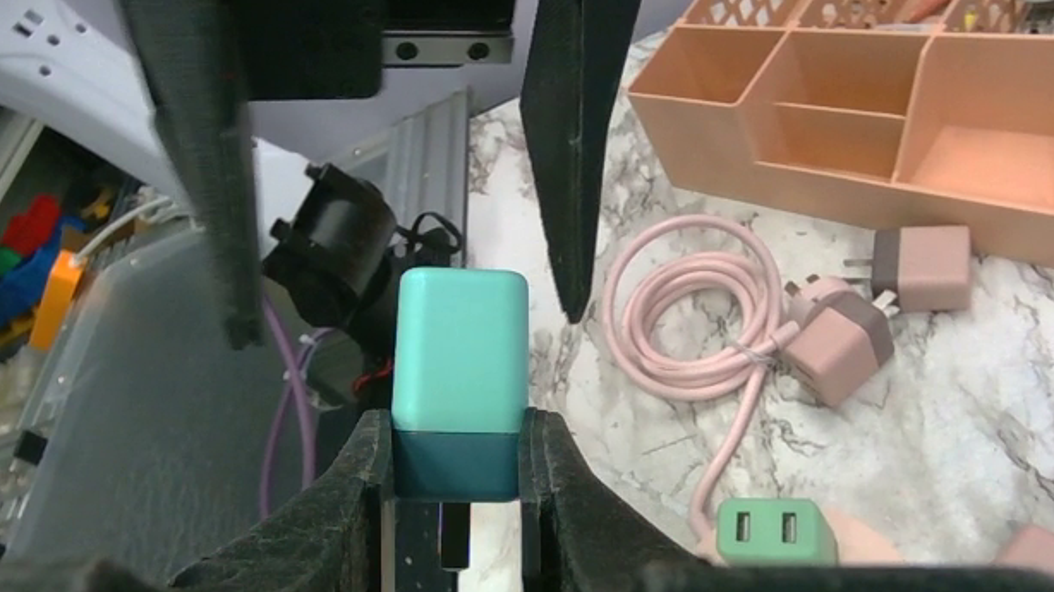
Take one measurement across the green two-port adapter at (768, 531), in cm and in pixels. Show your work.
Physical size ~ 4.5 cm
Opposite edges: (716, 531), (831, 531)
Size in pixels = 831 - 716 = 115 px
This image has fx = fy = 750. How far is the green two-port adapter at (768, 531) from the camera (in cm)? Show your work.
Depth = focal length * physical size / size in pixels = 750 * 4.5 / 115 = 29.3 cm
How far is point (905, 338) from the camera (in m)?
0.388
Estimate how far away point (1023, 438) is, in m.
0.335
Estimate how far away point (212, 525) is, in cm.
56.9
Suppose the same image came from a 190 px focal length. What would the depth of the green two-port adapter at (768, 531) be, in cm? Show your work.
Depth = focal length * physical size / size in pixels = 190 * 4.5 / 115 = 7.4 cm
